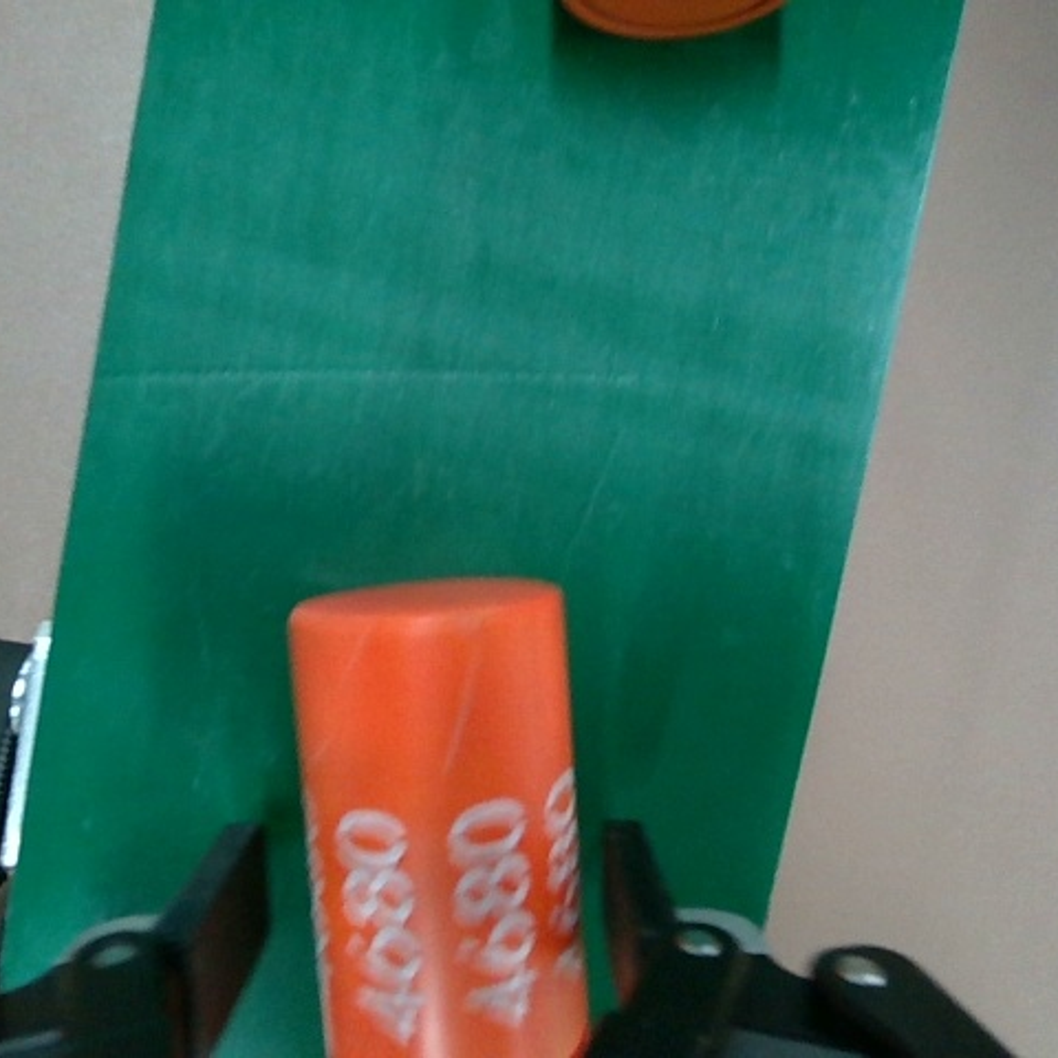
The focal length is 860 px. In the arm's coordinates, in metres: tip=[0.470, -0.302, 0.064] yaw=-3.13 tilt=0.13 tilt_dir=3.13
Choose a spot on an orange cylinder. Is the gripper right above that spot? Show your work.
Orange cylinder: pixel (433, 816)
Spot straight below the gripper: (436, 861)
Error right in the image ≈ -0.003 m
Error up in the image ≈ 0.028 m
Image right, in the arm's axes = (cos(yaw), sin(yaw)) = (cos(-3.13), sin(-3.13)) = (-1.000, -0.012)
Image up, in the arm's axes = (-sin(yaw), cos(yaw)) = (0.012, -1.000)
Move = error right * image right + error up * image up = -0.003 * (-1.000, -0.012) + 0.028 * (0.012, -1.000) = (0.003, -0.028) m
Goal = tip + move = (0.470, -0.302) + (0.003, -0.028) = (0.473, -0.330) m
Length of the move = sqrt(0.003^2 + (-0.028)^2) = 0.028 m
Lined up (within 0.02 m)? 0.028 >= 0.02, so no
